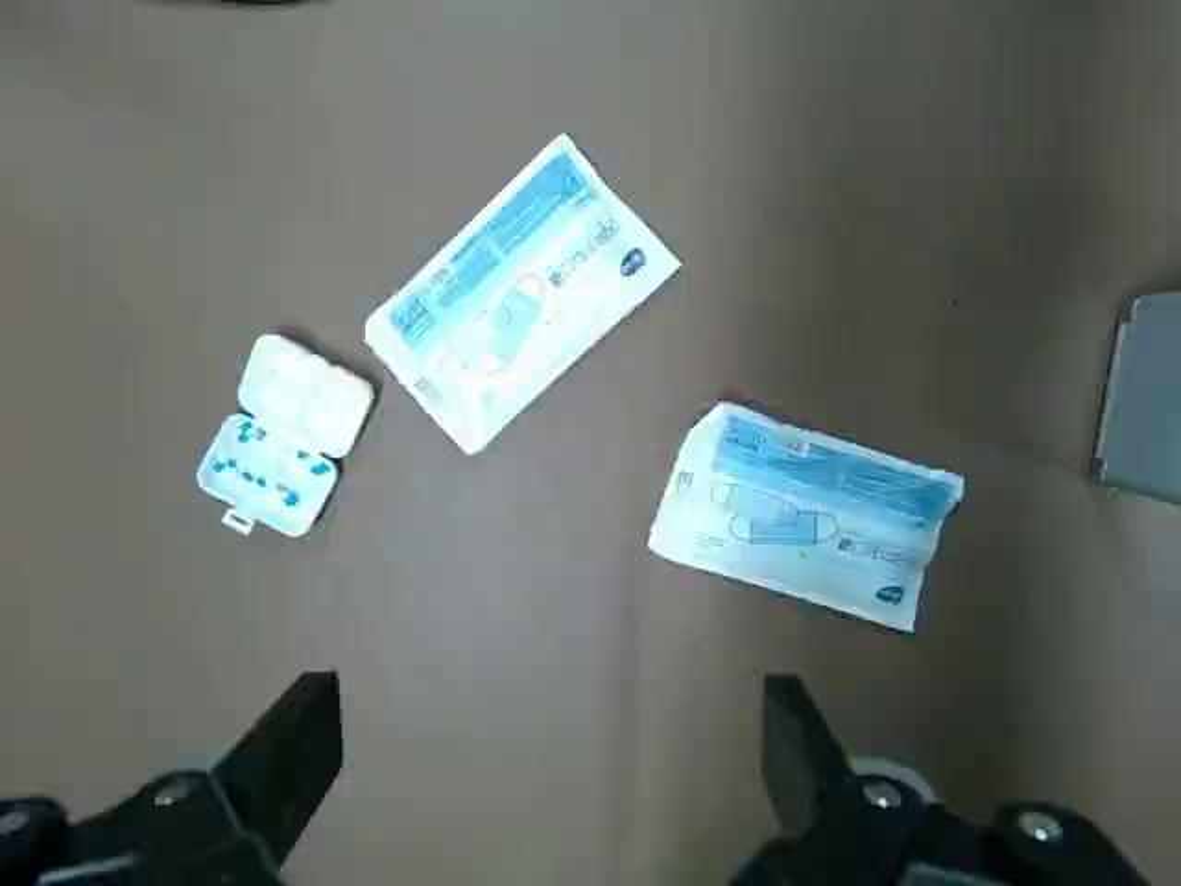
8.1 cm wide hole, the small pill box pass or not no
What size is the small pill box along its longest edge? 17.4 cm
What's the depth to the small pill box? 63.4 cm
